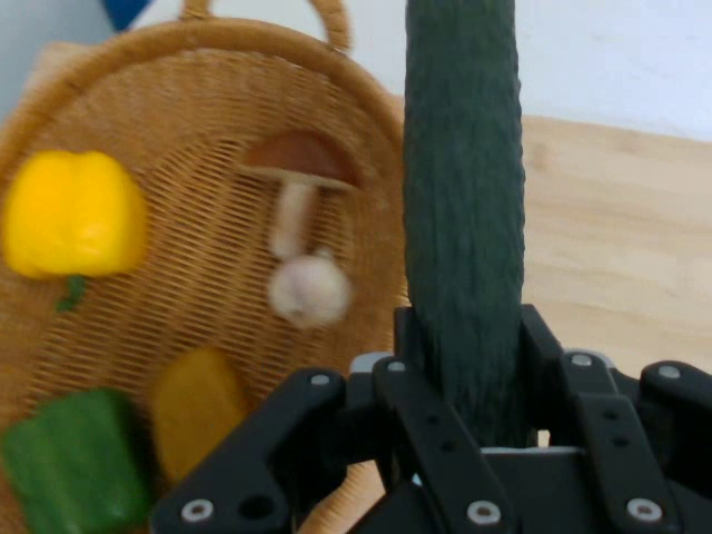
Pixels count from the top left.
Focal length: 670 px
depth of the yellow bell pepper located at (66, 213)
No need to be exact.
0.39 meters.
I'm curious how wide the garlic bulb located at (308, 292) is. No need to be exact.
0.05 meters.
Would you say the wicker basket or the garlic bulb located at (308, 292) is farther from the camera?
The wicker basket.
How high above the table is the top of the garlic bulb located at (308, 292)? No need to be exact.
0.04 meters.
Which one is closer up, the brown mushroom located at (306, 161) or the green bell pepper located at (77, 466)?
The green bell pepper.
